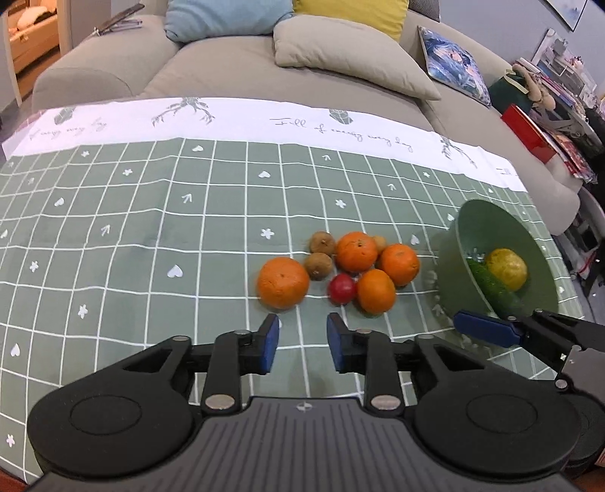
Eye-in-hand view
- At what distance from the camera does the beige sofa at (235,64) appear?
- 54.3 centimetres
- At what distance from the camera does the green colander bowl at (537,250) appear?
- 29.4 centimetres
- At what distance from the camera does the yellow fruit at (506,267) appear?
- 29.4 centimetres
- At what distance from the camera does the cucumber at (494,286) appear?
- 23.6 centimetres
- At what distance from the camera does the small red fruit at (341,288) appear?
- 26.2 centimetres
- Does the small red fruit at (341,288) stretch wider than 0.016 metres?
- yes
